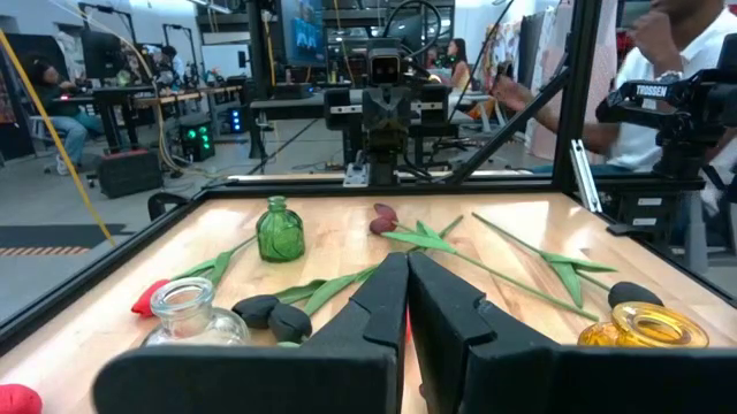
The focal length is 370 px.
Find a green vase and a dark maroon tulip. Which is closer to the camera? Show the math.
Green vase: pixel (280, 230), depth ≈ 50.0 cm
Dark maroon tulip: pixel (382, 224), depth ≈ 56.9 cm
Compare the depths: 50.0 < 56.9
Closer to the camera: green vase
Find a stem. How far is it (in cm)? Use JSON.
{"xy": [521, 285], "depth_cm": 43.8}
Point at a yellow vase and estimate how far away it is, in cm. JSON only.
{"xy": [646, 326], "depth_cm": 22.9}
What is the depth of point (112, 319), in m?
0.397
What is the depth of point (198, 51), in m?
5.195
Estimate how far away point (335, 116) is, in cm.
58.8
